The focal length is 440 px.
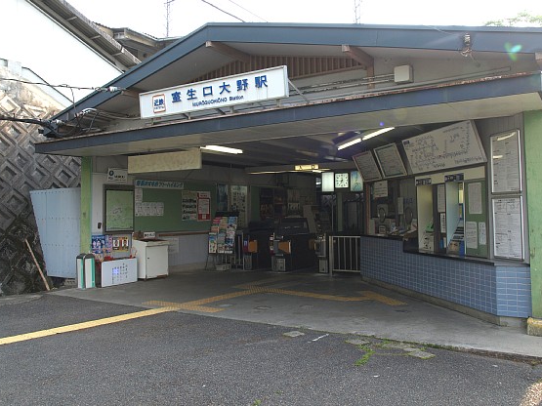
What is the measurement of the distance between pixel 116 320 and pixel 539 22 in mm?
18989

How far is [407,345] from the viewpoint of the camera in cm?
556

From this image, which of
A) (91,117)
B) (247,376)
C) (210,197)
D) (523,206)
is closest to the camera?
(247,376)

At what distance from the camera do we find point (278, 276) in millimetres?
11866

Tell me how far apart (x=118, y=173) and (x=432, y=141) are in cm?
777

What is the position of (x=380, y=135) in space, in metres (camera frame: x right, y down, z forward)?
(2.16, -1.34, 8.63)

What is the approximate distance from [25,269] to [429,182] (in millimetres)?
10841

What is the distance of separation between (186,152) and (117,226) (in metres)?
3.49

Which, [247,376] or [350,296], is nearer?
[247,376]

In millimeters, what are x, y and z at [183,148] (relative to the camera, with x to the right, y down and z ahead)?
(-1894, -1170, 9536)

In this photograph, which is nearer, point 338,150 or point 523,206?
point 523,206

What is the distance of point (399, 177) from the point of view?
938 centimetres

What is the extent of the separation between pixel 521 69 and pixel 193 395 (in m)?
5.70

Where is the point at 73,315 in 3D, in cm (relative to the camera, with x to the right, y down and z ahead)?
(-346, 198, 780)

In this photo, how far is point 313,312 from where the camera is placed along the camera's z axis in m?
7.50

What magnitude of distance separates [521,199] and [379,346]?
2.89m

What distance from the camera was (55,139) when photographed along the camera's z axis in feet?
34.1

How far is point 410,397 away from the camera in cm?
399

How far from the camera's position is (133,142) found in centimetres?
871

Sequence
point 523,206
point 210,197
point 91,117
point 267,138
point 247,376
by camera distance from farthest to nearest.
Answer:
point 210,197
point 91,117
point 267,138
point 523,206
point 247,376

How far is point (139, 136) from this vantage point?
8521 mm

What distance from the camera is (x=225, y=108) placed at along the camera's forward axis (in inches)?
307

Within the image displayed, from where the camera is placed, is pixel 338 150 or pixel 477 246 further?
pixel 338 150
